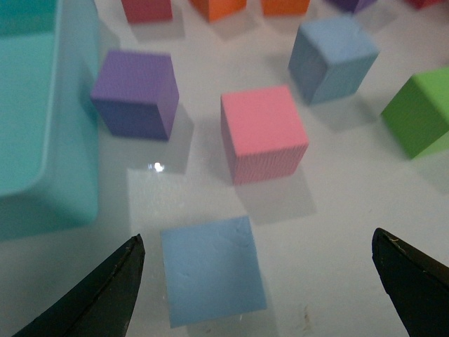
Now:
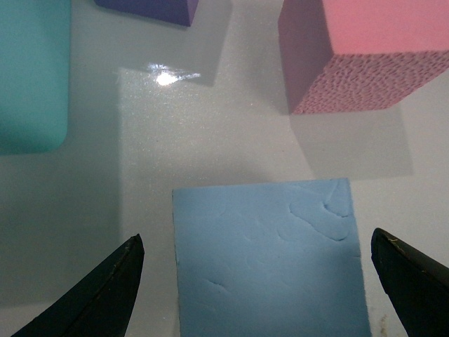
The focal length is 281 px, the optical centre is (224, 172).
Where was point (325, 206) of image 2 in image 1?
[237, 230]
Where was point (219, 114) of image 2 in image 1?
[190, 191]
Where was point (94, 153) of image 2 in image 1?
[114, 223]
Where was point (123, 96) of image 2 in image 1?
[130, 186]
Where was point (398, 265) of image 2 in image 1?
on the gripper
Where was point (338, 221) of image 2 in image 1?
[243, 237]
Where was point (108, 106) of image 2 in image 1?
[121, 193]
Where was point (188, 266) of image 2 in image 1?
[170, 267]
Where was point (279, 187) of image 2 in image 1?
[213, 224]
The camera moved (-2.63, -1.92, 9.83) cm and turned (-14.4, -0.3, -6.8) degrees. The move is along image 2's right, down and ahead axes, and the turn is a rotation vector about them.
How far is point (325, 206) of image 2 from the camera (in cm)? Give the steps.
Match in image 1: (237, 230)
Lens distortion: small
Without the rotation = (237, 230) rotated by (14.4, 0.3, 6.8) degrees = (236, 160)
Shift in x = 236 - 325 = -89 px
Pixels from centre = 236 - 224 = 12 px
Depth = (focal length * move right - pixels from centre * move ahead) / shift = (281 * (-2.63) - 12 * 9.83) / (-89) = (-739.03 - 117.96) / (-89) = -856.99 / (-89) = 9.6 cm
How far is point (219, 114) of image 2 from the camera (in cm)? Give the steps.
Match in image 1: (190, 191)
Lens distortion: small
Without the rotation = (190, 191) rotated by (14.4, 0.3, 6.8) degrees = (193, 116)
Shift in x = 193 - 219 = -26 px
Pixels from centre = 193 - 224 = -31 px
Depth = (focal length * move right - pixels from centre * move ahead) / shift = (281 * (-2.63) - (-31) * 9.83) / (-26) = (-739.03 - (-304.73)) / (-26) = -434.3 / (-26) = 16.7 cm
